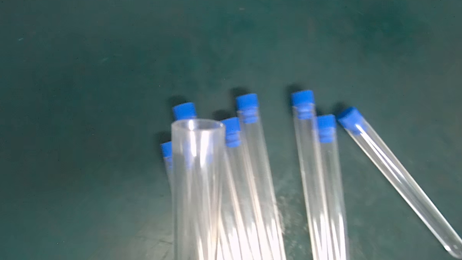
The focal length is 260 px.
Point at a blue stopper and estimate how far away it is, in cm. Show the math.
Position in the image: (351, 120)
Edge pixels: (343, 110), (362, 131)
Size in pixels = √((362 − 343)² + (131 − 110)²) = 28 px
Actual size ≈ 2.2 cm
Distance = focal length × actual size ÷ size in pixels = 260 × 2.2 ÷ 28 = 20.4 cm
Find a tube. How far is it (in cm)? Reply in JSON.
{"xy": [251, 127], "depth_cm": 20.2}
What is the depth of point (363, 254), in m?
0.216
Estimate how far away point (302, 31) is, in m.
0.207
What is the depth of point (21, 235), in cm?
18.4
